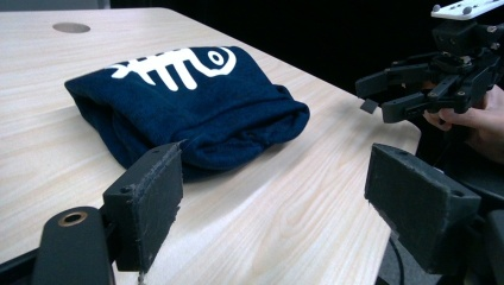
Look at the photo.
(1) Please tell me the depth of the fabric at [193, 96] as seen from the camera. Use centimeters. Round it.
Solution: ~25 cm
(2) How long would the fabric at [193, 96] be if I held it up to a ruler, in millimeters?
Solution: ~209 mm
